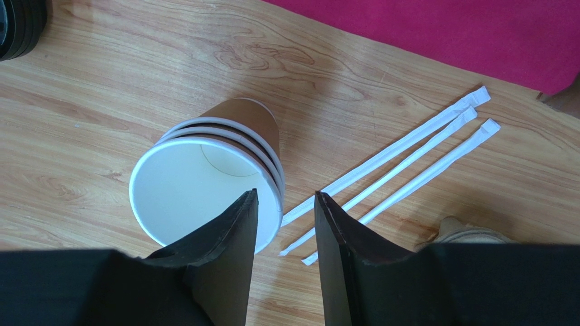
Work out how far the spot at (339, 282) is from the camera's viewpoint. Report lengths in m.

~0.076 m

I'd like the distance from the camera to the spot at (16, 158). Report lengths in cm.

~30.8 cm

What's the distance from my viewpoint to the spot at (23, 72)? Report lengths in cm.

~26.2 cm

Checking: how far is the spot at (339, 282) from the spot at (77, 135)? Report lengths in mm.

~313 mm

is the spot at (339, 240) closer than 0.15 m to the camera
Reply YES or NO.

YES

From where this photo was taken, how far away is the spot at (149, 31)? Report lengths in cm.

~23.7 cm

